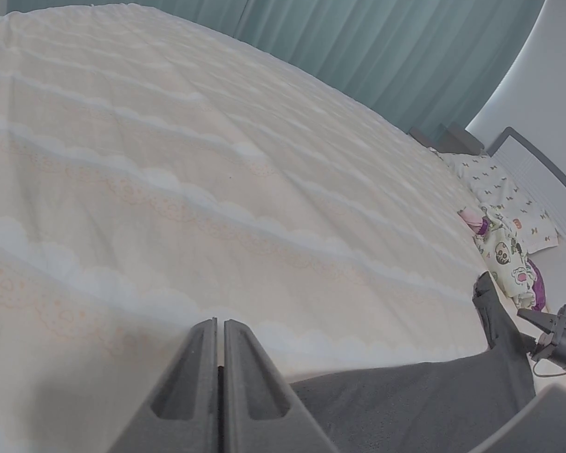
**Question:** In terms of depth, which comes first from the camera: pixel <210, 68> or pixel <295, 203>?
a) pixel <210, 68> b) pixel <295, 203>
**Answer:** b

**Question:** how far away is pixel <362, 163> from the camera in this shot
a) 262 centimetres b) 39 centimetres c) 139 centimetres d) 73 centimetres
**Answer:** b

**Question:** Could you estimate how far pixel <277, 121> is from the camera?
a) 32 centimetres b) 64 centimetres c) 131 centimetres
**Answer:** a

